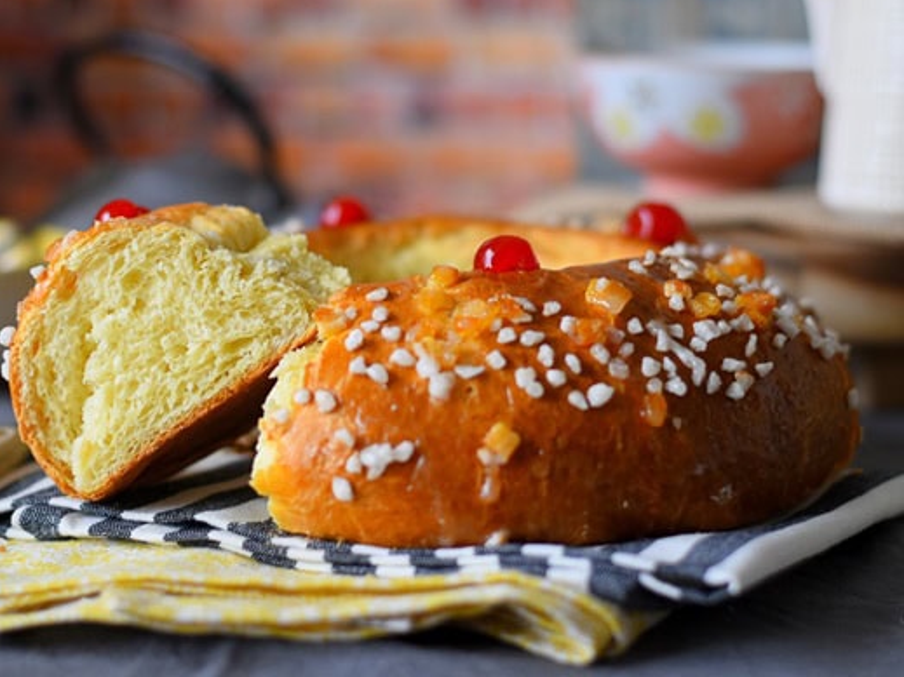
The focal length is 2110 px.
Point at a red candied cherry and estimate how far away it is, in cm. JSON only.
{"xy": [657, 223], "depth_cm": 82.5}
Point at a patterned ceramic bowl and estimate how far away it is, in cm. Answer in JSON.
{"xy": [706, 113], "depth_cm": 110.1}
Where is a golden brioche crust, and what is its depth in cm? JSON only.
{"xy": [556, 404], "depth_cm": 67.2}
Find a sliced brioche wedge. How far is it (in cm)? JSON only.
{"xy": [157, 340], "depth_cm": 71.6}
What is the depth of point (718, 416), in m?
0.690
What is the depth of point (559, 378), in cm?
67.3
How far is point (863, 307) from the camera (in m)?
0.977
